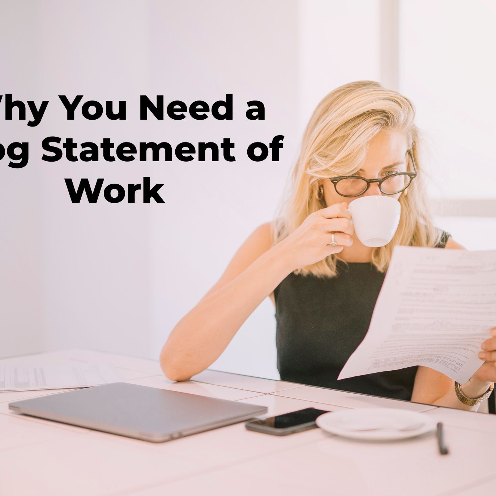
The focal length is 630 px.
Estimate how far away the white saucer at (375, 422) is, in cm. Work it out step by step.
Endpoints: (316, 423), (435, 423)
Physical size ≈ 15.1 cm
Size in the image = 435 - 316 = 119 px
Distance from the camera = focal length × physical size / size in the image = 630 × 15.1 / 119 = 79.9 cm
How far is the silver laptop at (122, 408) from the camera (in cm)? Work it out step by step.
Endpoints: (10, 403), (266, 412)
Physical size ≈ 35.3 cm
Size in the image = √((266 - 10)² + (412 - 403)²) = 256 px
Distance from the camera = focal length × physical size / size in the image = 630 × 35.3 / 256 = 86.9 cm
